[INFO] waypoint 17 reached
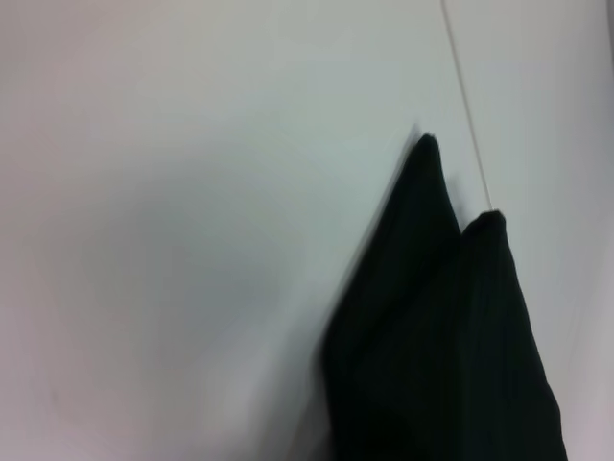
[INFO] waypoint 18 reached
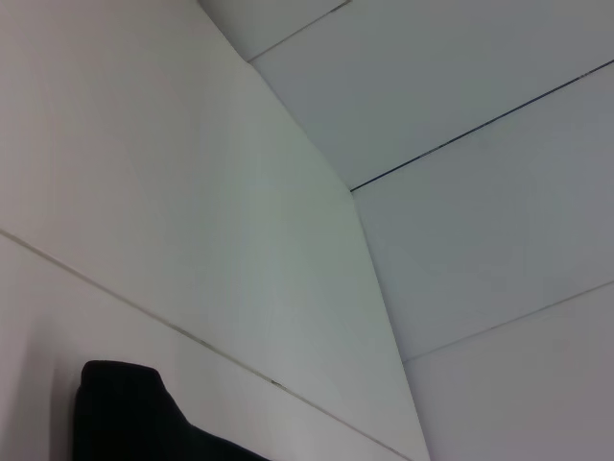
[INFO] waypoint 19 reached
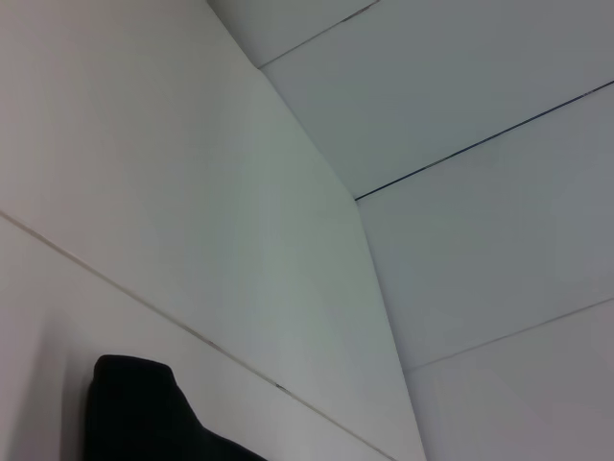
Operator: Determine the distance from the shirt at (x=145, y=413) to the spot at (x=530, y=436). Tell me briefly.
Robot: Just about 70.8 cm.
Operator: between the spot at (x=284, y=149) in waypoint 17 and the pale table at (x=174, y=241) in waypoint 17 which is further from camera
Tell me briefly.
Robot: The spot at (x=284, y=149) in waypoint 17 is further.
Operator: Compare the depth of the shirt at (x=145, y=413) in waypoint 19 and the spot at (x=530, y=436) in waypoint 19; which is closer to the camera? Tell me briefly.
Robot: I'd say the shirt at (x=145, y=413) in waypoint 19.
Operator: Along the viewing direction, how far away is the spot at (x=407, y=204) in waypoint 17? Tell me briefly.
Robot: That's 24.4 cm.
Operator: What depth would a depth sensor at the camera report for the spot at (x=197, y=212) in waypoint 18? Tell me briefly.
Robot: It's about 55.0 cm away.
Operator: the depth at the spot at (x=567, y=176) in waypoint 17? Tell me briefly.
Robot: Roughly 52.5 cm from the viewpoint.
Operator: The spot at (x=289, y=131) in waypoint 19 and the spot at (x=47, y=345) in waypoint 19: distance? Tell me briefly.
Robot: ~68.9 cm
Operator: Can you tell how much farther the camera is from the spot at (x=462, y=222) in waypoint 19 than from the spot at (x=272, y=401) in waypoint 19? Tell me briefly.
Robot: The spot at (x=462, y=222) in waypoint 19 sits 54.3 cm further back.
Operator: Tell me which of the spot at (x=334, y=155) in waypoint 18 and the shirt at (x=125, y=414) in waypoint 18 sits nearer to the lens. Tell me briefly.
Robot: The shirt at (x=125, y=414) in waypoint 18 is nearer the lens.
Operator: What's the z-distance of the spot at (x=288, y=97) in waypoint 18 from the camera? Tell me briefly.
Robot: Maybe 98.8 cm.
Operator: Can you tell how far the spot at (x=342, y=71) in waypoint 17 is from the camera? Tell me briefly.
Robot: Somewhere near 21.4 cm.
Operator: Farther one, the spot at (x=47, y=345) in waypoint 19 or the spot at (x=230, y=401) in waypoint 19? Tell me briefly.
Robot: The spot at (x=230, y=401) in waypoint 19 is further away.
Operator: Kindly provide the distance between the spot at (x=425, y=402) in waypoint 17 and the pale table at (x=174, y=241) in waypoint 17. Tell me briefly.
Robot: It's about 12.2 cm.
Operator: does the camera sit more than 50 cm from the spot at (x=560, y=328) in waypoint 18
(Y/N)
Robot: Y
